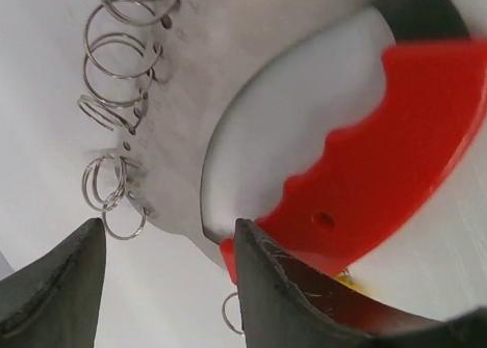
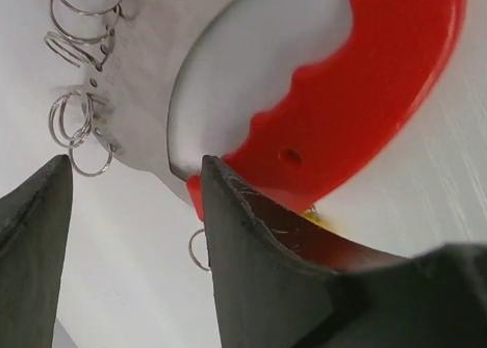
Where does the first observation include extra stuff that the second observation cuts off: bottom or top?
Top
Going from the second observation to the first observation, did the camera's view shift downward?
No
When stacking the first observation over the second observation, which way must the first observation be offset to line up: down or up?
Up
